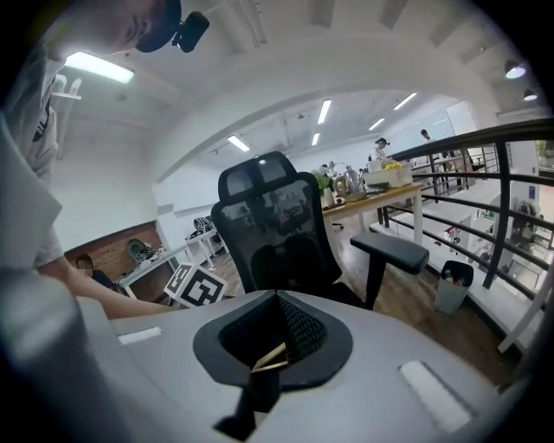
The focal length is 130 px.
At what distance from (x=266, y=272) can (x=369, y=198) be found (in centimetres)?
74.2

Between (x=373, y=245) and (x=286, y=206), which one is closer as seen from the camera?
(x=373, y=245)

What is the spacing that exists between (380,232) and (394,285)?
891mm

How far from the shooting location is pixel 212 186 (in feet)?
13.078

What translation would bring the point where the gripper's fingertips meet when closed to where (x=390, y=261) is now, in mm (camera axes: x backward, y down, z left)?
(-133, 28, -260)

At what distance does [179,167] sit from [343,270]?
10.057 ft

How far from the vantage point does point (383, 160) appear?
79.0 cm

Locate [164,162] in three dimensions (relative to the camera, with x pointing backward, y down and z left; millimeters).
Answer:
(-1795, -1169, 2089)

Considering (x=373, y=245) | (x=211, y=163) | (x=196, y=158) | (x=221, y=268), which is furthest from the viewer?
(x=211, y=163)

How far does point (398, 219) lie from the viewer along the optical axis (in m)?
1.283

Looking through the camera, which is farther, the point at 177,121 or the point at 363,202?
the point at 177,121

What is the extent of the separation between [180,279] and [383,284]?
1337mm

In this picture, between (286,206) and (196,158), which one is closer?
(286,206)

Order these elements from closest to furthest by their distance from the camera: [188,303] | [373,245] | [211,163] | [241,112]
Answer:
[188,303], [373,245], [241,112], [211,163]

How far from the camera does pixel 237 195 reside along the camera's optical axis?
58.3 centimetres

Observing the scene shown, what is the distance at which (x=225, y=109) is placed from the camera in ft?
4.772

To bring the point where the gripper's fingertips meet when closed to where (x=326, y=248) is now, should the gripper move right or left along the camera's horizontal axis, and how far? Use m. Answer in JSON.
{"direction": "right", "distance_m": 0.222}

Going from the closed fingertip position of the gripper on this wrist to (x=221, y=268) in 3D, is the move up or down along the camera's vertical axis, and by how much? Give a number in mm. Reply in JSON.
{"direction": "down", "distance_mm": 817}

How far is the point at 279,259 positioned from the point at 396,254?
17.84 inches

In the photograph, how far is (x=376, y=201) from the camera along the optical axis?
0.690m

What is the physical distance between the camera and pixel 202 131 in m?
1.577

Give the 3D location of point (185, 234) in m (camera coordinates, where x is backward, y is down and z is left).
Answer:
(-2.727, 0.208, 2.230)

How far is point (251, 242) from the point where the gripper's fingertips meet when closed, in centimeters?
50.6

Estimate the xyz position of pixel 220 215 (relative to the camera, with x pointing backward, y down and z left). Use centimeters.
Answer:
(-60.1, -5.0, 28.6)

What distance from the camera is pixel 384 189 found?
764mm

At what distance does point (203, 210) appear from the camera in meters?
3.510

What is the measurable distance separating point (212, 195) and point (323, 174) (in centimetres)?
392.7
